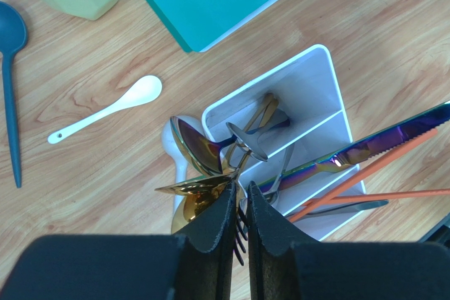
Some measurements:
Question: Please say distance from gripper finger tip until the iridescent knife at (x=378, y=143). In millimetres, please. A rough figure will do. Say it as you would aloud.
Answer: One hundred nineteen millimetres

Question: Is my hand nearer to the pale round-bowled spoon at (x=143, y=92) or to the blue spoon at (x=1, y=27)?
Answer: The pale round-bowled spoon

